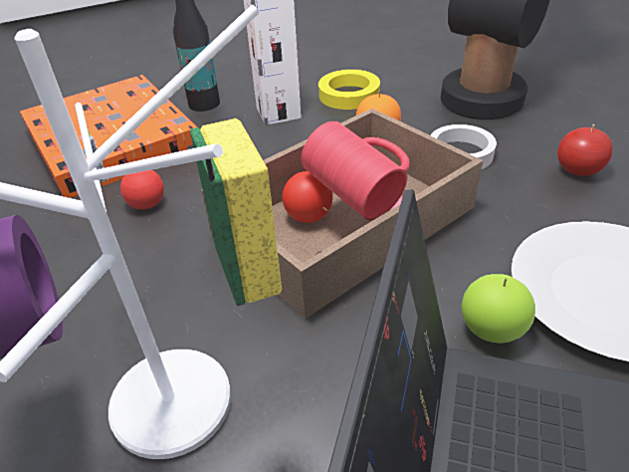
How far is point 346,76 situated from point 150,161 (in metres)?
0.802

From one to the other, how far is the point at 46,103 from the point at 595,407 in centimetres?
51.3

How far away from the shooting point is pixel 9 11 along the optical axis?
1.395 meters

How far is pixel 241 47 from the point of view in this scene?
1.227 m

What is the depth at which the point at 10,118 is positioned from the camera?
3.344 feet

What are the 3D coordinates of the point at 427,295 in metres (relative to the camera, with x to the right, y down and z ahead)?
(0.099, 0.052, 0.479)

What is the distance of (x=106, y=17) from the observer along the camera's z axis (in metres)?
1.427

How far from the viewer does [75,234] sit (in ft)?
2.448

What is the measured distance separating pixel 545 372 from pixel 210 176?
41.2cm

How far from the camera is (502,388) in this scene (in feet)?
1.706

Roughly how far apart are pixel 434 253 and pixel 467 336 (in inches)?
5.25

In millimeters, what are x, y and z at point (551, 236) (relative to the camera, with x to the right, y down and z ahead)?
(291, 1, 680)

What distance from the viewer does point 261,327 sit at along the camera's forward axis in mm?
606

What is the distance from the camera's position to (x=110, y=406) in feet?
1.697

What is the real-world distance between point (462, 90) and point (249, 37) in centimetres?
36.9

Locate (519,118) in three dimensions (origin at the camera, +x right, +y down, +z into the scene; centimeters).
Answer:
(34.2, -19.7, 93.3)

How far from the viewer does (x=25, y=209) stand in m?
0.796
